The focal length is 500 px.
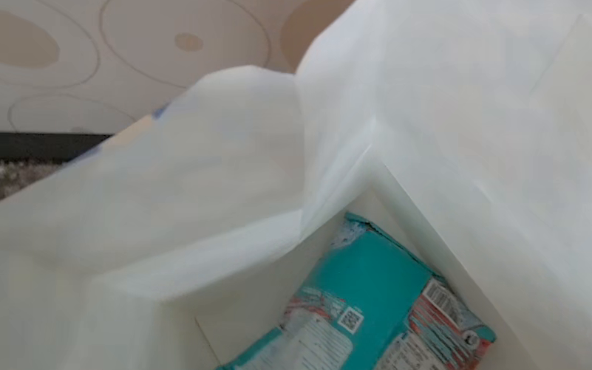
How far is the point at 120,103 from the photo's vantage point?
40.5 centimetres

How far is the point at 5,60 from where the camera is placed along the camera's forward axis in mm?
362

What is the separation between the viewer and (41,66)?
0.367 metres

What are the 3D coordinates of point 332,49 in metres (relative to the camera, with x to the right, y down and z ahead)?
(0.012, -0.041, 0.154)

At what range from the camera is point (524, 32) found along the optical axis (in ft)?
0.443

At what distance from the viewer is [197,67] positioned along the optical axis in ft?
1.170

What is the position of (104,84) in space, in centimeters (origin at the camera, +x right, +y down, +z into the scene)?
(-13.4, -7.1, 38.3)

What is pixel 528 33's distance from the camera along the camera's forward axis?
0.134 meters

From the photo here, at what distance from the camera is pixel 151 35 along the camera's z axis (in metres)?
0.327

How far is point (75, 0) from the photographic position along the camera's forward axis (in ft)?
0.989

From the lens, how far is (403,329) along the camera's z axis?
11.36 inches
